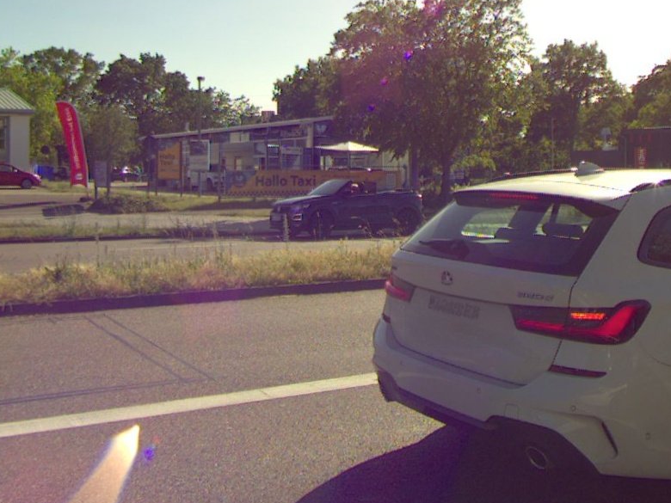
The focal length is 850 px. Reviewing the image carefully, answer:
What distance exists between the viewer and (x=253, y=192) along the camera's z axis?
113ft

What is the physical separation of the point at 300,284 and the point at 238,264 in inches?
29.3

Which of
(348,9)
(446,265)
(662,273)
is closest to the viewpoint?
(662,273)

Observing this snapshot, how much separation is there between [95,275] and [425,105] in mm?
22520

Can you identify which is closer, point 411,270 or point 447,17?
point 411,270

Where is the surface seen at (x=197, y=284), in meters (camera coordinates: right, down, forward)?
(-1.49, 0.33, 9.23)

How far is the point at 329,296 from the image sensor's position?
9.22 meters

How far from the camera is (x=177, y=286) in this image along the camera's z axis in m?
9.01

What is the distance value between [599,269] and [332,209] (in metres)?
18.1

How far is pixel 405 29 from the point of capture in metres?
31.2

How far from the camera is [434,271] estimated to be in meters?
3.96

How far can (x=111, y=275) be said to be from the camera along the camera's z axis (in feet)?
29.3

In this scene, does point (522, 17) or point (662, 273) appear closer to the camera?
point (662, 273)

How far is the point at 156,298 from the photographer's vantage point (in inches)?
343

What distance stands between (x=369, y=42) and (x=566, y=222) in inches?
1121

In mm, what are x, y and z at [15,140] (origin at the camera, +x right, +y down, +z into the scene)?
(-20689, -6903, 54229)

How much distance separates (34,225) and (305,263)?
41.6ft

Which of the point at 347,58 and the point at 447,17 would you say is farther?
the point at 447,17

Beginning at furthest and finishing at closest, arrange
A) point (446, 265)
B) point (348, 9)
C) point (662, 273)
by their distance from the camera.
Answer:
point (348, 9), point (446, 265), point (662, 273)

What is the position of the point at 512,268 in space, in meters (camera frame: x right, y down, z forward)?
(0.74, 0.06, 3.56)

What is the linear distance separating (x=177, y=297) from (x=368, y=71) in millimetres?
22236

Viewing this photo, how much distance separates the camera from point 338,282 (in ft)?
32.6

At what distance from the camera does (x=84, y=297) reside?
28.0 ft
